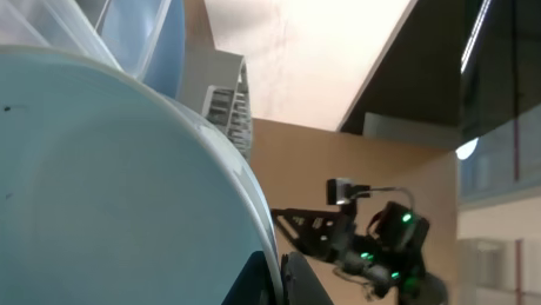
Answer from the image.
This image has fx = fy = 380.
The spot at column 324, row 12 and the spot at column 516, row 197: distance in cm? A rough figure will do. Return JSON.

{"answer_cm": 225}

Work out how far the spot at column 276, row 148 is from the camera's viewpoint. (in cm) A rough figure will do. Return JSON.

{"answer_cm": 125}

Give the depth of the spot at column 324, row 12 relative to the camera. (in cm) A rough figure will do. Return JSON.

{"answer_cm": 69}

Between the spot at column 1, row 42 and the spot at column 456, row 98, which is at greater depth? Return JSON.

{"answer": "spot at column 456, row 98"}

